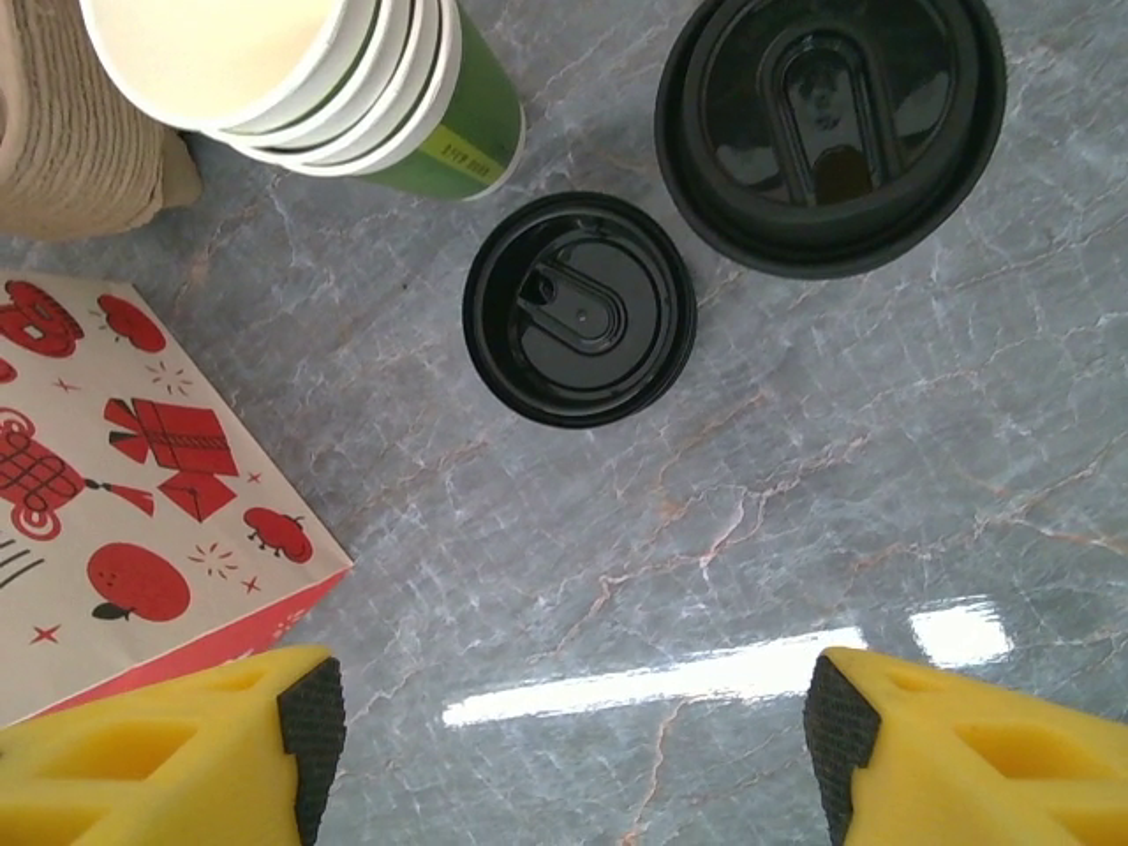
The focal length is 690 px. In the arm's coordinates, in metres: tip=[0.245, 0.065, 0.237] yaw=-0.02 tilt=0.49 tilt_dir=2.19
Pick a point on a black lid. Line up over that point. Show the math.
Black lid: pixel (582, 304)
Where the gripper would land: (725, 463)
Error right in the image ≈ -0.053 m
Error up in the image ≈ 0.068 m
Image right, in the arm's axes = (cos(yaw), sin(yaw)) = (cos(-0.02), sin(-0.02)) = (1.000, -0.020)
Image up, in the arm's axes = (-sin(yaw), cos(yaw)) = (0.020, 1.000)
Move = error right · image right + error up · image up = -0.053 · (1.000, -0.020) + 0.068 · (0.020, 1.000) = (-0.052, 0.069) m
Target = tip + move = (0.245, 0.065) + (-0.052, 0.069) = (0.193, 0.134) m
Length of the move = √((-0.052)² + 0.069²) = 0.086 m
Lined up before the move (within 0.02 m)? 0.086 ≥ 0.02, so no
